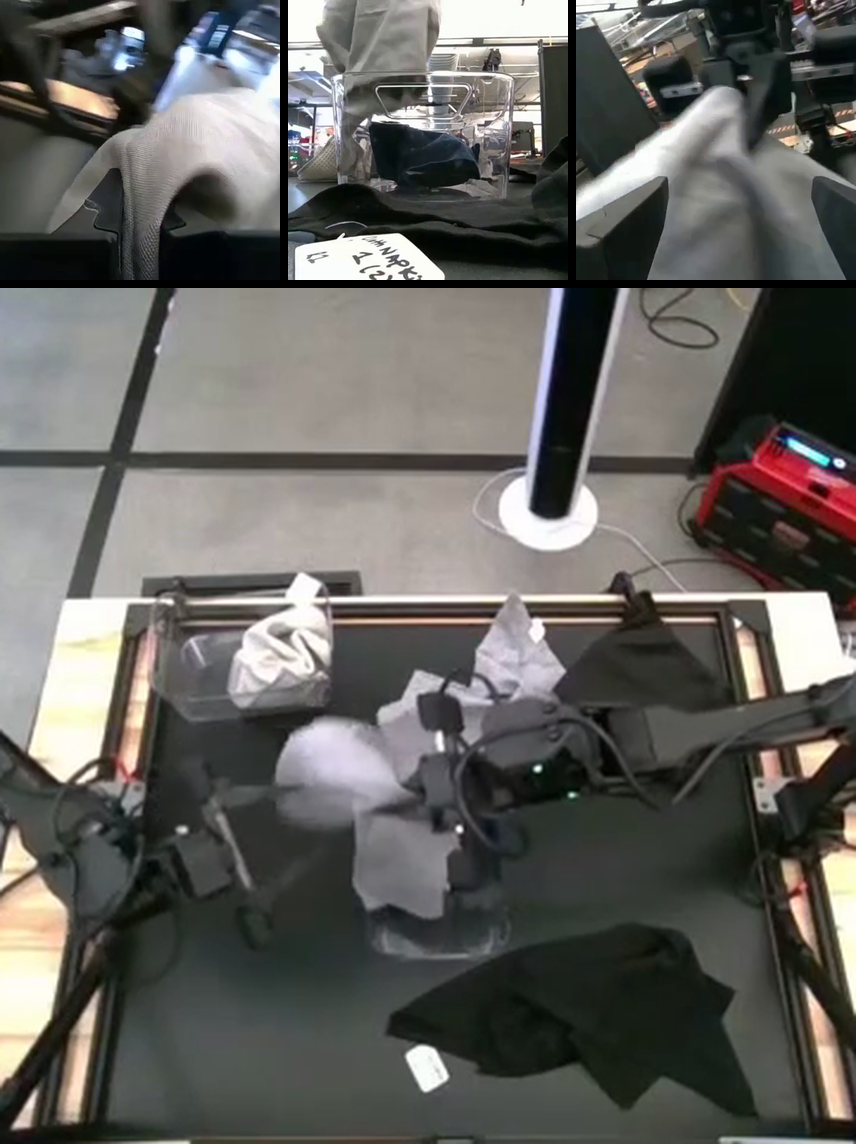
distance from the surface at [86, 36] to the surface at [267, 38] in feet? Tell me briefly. approx 14.5 ft
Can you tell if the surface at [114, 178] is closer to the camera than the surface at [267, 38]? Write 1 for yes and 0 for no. 1
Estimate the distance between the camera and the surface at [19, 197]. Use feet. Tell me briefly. About 1.3 ft.
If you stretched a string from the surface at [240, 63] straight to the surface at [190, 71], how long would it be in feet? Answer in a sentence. That's roughly 4.0 ft.
